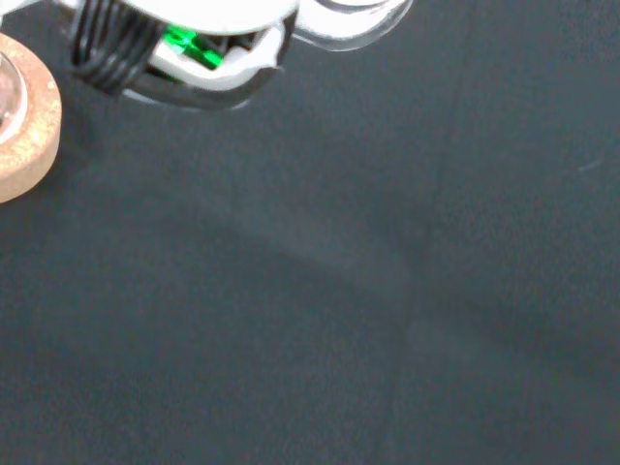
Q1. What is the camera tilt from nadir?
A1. approximately 32°

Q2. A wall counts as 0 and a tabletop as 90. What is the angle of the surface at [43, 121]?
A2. approximately 89°

